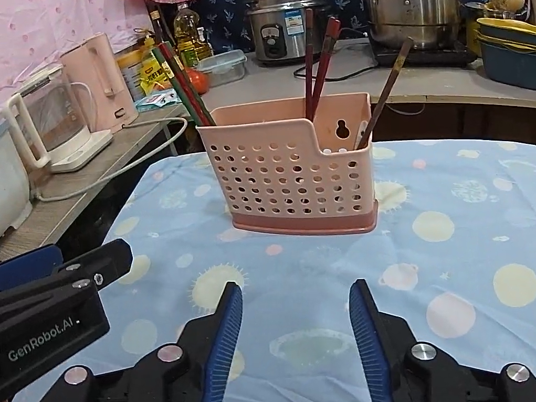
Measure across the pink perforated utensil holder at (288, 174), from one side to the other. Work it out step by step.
Real size ≈ 16.1 cm
Edges: (282, 99), (292, 233)
Apparent size = √((292 - 282)² + (233 - 99)²) = 134 px
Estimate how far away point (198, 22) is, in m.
0.941
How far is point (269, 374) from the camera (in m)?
0.259
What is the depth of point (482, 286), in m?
0.279
